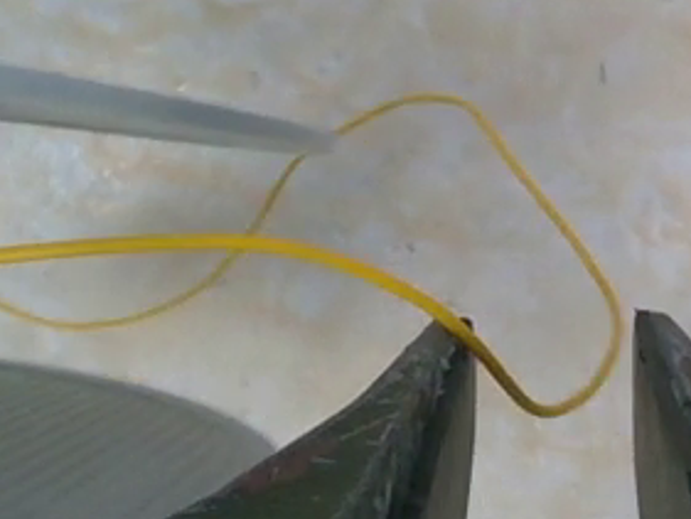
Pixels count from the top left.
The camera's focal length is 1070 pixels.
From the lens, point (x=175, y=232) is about 373 millimeters away.
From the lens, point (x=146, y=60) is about 380 millimeters away.
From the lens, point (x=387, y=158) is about 357 millimeters away.
